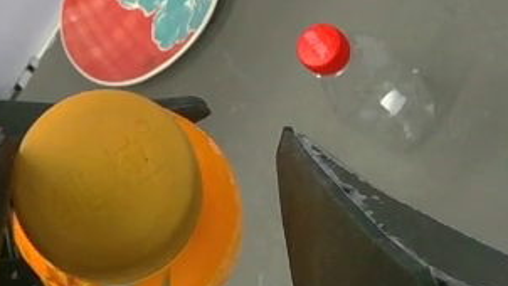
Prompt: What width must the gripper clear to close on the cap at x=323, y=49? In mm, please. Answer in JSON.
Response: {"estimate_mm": 31}

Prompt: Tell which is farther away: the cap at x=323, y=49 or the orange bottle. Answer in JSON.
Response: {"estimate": "cap"}

